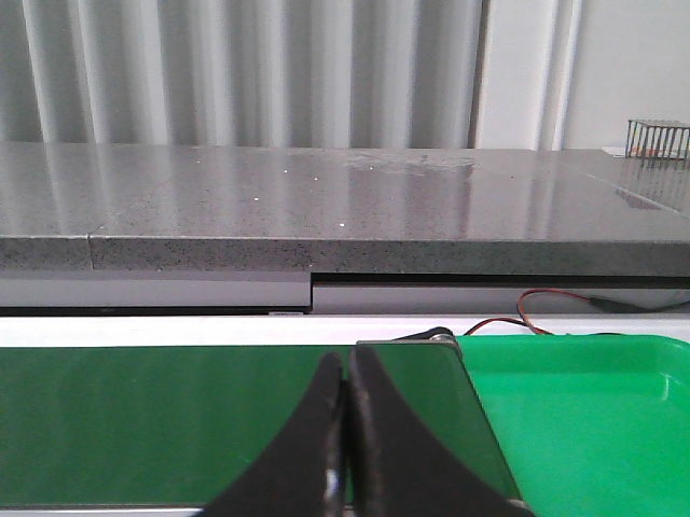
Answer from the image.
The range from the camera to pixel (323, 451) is 7.5 cm.
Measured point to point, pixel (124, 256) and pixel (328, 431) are 49.0 cm apart.
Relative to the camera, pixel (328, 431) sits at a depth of 8.0 cm.
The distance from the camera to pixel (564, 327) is 52.7 cm.
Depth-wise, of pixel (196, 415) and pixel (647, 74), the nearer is pixel (196, 415).
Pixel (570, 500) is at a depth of 32.2 cm.
